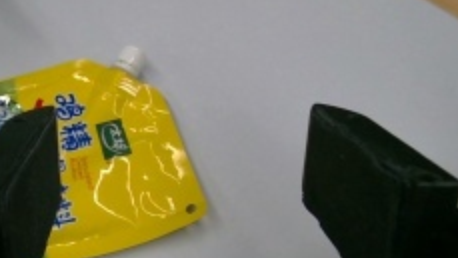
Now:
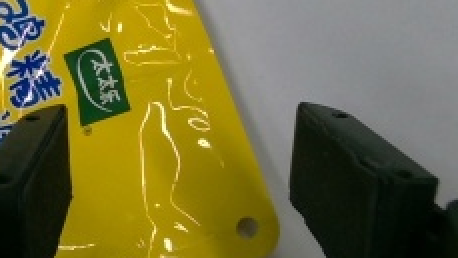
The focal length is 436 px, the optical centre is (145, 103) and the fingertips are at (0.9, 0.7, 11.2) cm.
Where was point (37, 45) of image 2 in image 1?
[79, 118]
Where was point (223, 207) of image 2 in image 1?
[178, 200]
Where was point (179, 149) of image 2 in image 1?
[155, 175]
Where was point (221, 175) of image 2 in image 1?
[177, 187]
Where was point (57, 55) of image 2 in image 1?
[91, 124]
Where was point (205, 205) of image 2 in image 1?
[168, 200]
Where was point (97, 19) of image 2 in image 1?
[114, 108]
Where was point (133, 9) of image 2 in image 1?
[135, 105]
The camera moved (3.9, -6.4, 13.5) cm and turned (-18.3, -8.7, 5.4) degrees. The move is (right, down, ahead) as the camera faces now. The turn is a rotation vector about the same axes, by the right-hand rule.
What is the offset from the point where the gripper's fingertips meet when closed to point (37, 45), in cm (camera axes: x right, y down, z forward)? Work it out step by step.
In image 1: (79, 118)
Lens distortion: small
Corrected for the turn = (79, 118) rotated by (18.3, 8.7, -5.4) degrees = (140, -21)
Disparity in x = 140 − 37 = 103 px
Pixels from centre = 140 − 145 = -5 px
Depth = (focal length × move right − pixels from centre × move ahead) ÷ disparity = (436 × 3.9 − (-5) × 13.5) ÷ 103 = (1700.4 − (-67.5)) ÷ 103 = 1767.9 ÷ 103 = 17.2 cm
Right of the camera = (x − centre x) × depth ÷ focal length = (37 − 145) × 17.2 ÷ 436 = -4.3 cm
Down from the camera = (y − centre y) × depth ÷ focal length = (45 − 103) × 17.2 ÷ 436 = -2.3 cm
Offset = (right, down, depth) − fingertips = (-4.3, -2.3, 17.2) − (0.9, 0.7, 11.2) = (-5.2, -3.0, 6.0) cm
Between the fingers? no
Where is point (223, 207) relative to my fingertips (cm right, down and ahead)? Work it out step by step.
In image 1: (178, 200)
Lens distortion: small
Corrected for the turn = (178, 200) rotated by (18.3, 8.7, -5.4) degrees = (248, 53)
Disparity in y = 53 − 207 = -154 px
Pixels from centre = 53 − 103 = -50 px
Depth = (focal length × move down − pixels from centre × move ahead) ÷ disparity = (436 × (-6.4) − (-50) × 13.5) ÷ (-154) = (-2790.4 − (-675)) ÷ (-154) = -2115.4 ÷ (-154) = 13.7 cm
Right of the camera = (x − centre x) × depth ÷ focal length = (223 − 145) × 13.7 ÷ 436 = 2.5 cm
Down from the camera = (y − centre y) × depth ÷ focal length = (207 − 103) × 13.7 ÷ 436 = 3.3 cm
Offset = (right, down, depth) − fingertips = (2.5, 3.3, 13.7) − (0.9, 0.7, 11.2) = (1.6, 2.6, 2.5) cm
Between the fingers? no
